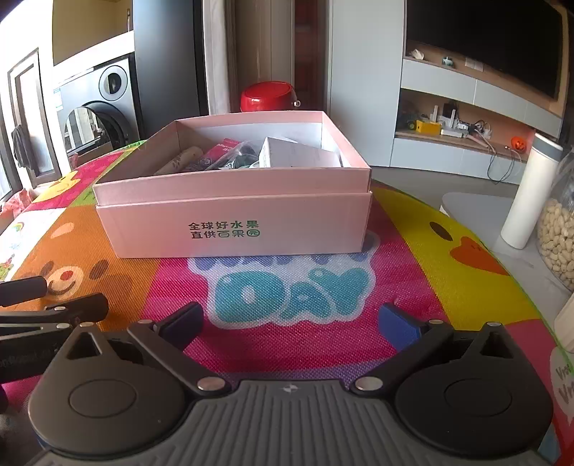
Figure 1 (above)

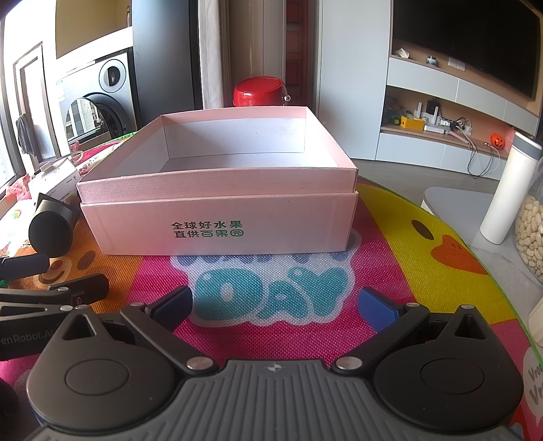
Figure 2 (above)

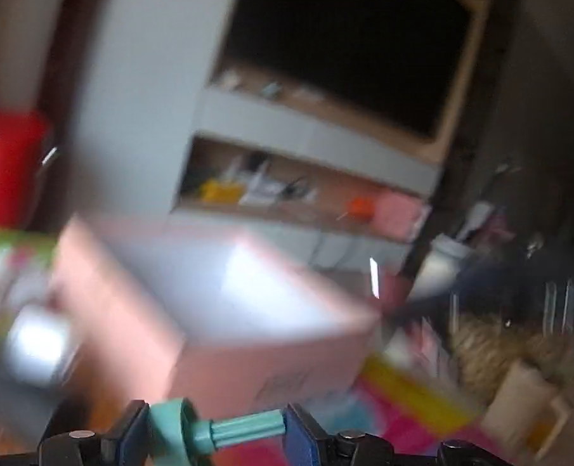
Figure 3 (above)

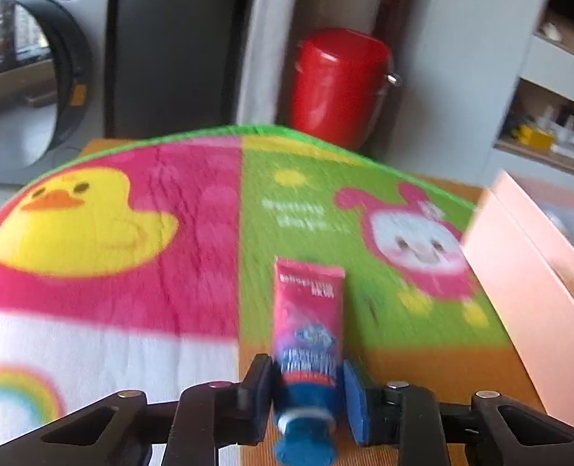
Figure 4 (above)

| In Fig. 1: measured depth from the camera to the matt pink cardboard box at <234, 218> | 17.1 cm |
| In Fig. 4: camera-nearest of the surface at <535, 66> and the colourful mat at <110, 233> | the colourful mat at <110, 233> |
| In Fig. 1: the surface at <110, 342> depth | 6.9 cm |
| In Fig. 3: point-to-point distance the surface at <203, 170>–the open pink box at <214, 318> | 185.0 cm |
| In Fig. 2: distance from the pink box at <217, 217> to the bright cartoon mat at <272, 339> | 8.3 cm |
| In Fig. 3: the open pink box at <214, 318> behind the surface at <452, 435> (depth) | 5.7 cm |
